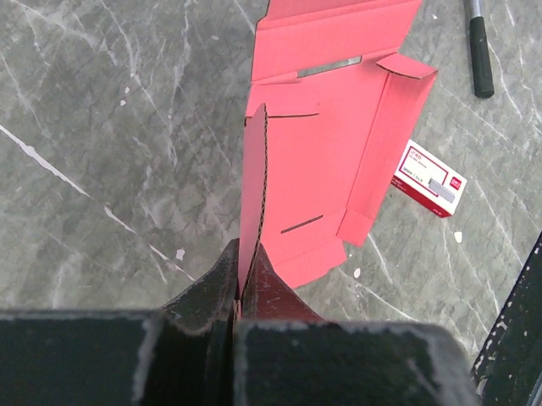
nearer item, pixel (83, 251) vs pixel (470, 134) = Pixel (83, 251)
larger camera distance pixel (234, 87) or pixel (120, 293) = Pixel (234, 87)
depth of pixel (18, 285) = 237mm
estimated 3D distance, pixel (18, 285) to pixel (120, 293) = 65mm
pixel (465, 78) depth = 363mm
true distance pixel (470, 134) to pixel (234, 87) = 230mm
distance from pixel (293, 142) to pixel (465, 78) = 292mm
